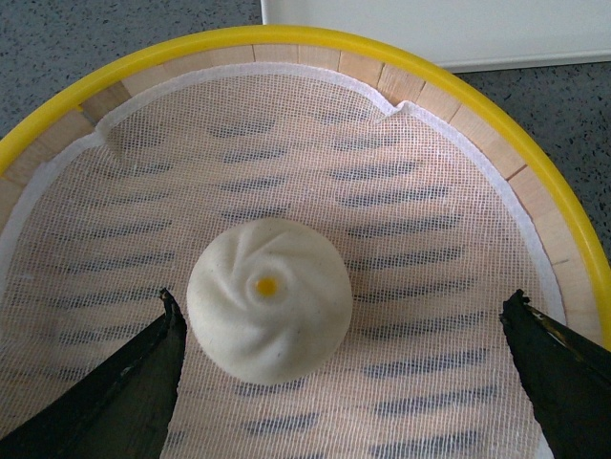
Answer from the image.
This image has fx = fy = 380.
What lateral offset do the fingertips have to make up to be aligned with the steamer basket @ x=452, y=418?
A) 4.4 cm to the left
B) 4.4 cm to the right
Answer:
B
gripper pushed 2 cm where it points... still short of the steamer basket @ x=452, y=418?
A) No
B) Yes
Answer:
A
Along the gripper's own up/down axis, how far is the steamer basket @ x=452, y=418 from the gripper's pointing line?
A) 5.5 cm up
B) 5.5 cm down
Answer:
B
